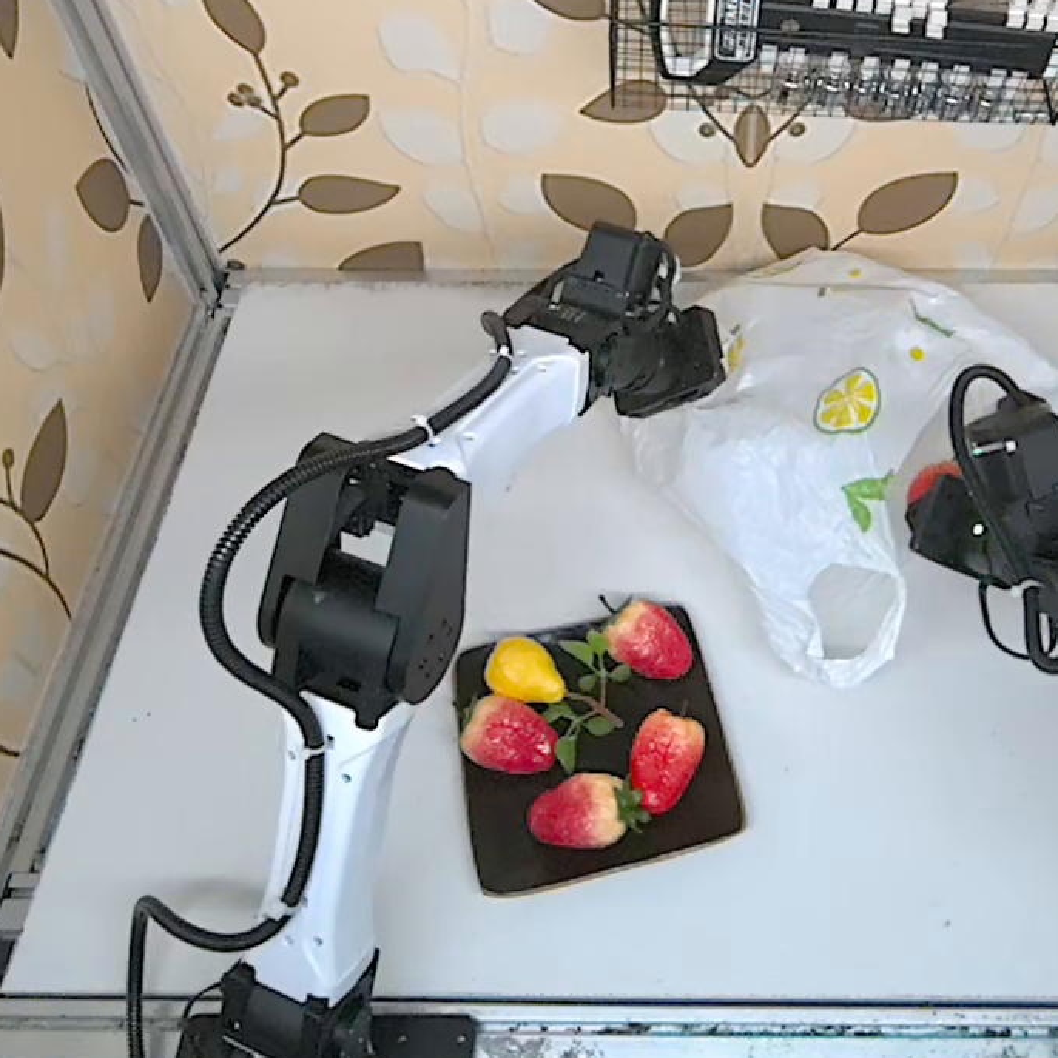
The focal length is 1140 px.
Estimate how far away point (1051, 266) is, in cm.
125.6
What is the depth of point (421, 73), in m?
1.075
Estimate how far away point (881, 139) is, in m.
1.133
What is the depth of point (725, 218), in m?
1.215
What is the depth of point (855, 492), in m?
0.894
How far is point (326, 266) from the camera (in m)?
1.275
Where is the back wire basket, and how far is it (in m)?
(758, 10), 0.852 m
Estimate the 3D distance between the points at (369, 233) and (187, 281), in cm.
21.1
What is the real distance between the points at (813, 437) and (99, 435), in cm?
64.2
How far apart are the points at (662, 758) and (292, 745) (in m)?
0.317
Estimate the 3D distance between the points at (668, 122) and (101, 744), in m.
0.747
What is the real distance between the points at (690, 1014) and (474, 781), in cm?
22.7
